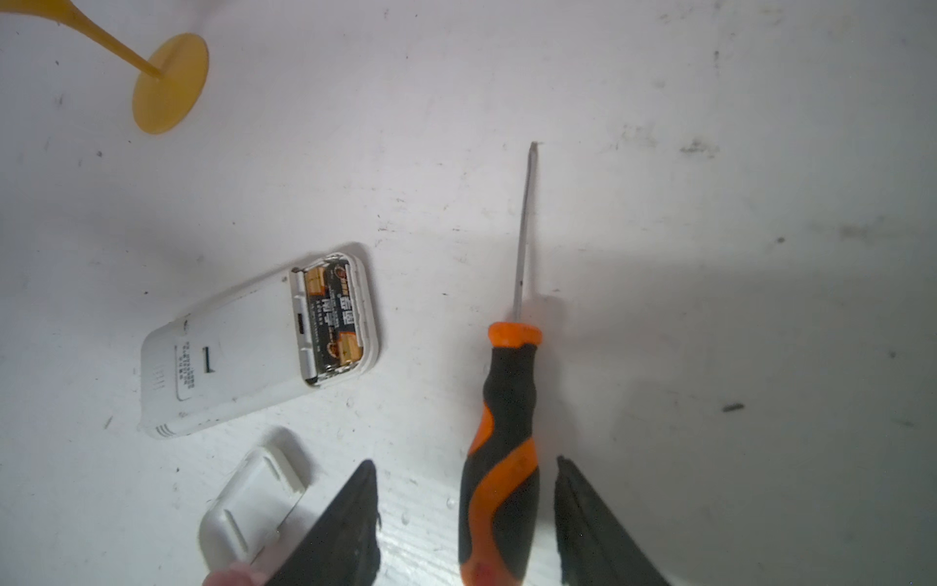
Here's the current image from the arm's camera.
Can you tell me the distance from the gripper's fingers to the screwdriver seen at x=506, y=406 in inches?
1.0

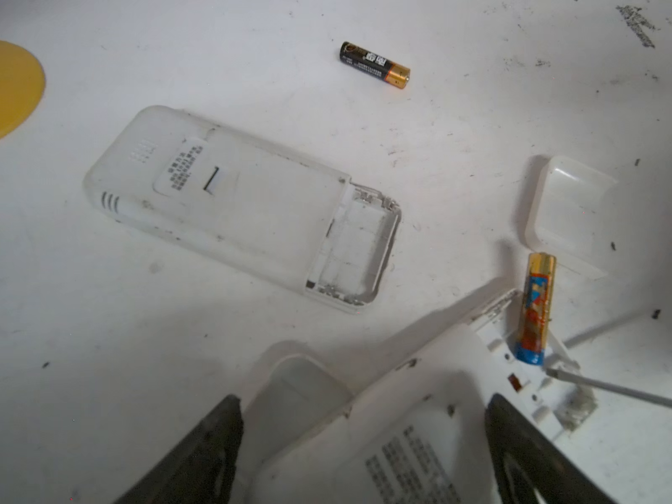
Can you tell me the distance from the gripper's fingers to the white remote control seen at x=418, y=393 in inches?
0.9

